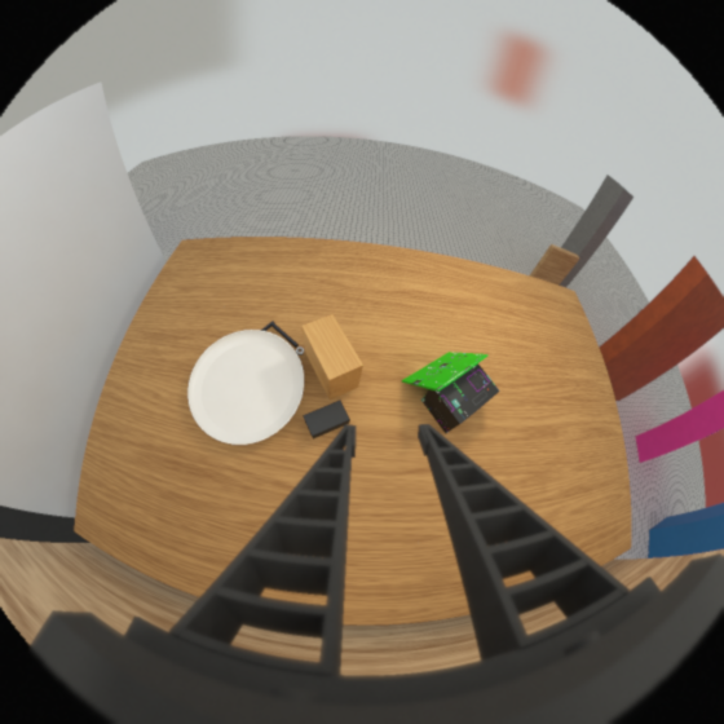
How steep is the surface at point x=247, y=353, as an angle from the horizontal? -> 0°.
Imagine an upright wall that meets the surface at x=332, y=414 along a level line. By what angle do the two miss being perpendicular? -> 0°.
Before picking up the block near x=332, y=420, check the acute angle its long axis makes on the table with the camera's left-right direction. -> 27°.
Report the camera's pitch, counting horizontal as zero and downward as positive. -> 61°.
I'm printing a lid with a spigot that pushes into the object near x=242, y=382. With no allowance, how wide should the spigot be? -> 20 cm.
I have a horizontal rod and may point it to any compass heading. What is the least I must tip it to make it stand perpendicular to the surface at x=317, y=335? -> 90°.
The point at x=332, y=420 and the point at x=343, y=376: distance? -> 7 cm.
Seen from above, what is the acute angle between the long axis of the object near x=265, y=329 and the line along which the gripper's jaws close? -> 40°.
